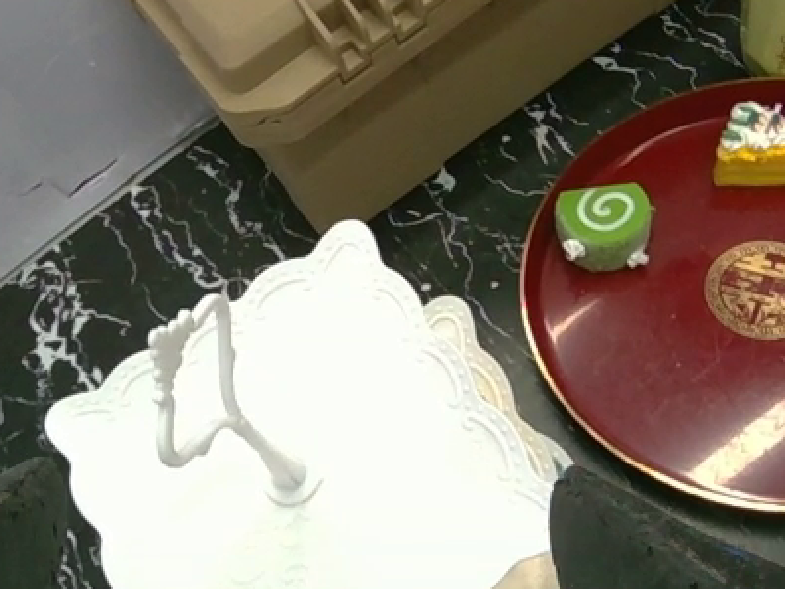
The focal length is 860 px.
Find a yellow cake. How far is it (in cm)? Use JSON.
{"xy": [774, 153], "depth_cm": 54.1}
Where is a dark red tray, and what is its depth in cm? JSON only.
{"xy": [762, 423], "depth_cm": 50.7}
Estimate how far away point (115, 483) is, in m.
0.315
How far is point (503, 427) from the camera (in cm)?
28.4
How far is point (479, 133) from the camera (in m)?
0.637
